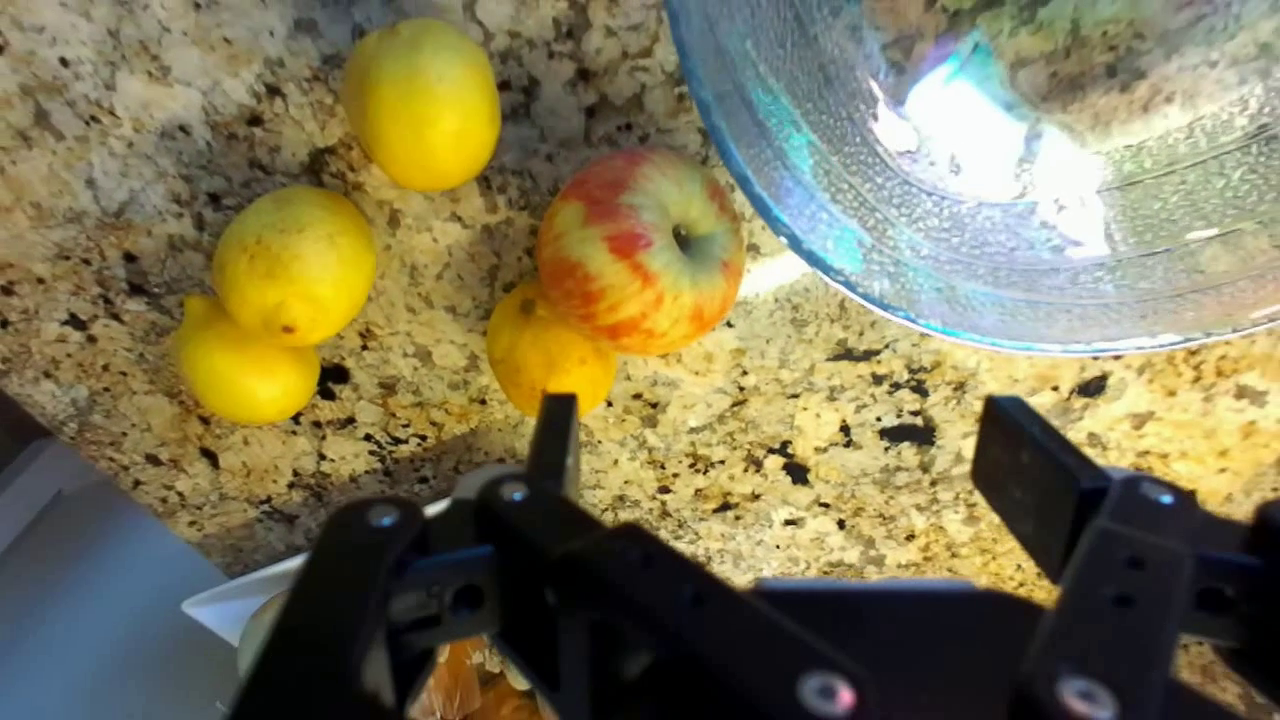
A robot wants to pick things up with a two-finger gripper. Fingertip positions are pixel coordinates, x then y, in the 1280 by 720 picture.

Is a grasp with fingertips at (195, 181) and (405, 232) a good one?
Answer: No

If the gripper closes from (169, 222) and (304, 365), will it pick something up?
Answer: No

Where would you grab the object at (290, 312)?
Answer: [[214, 194], [383, 321]]

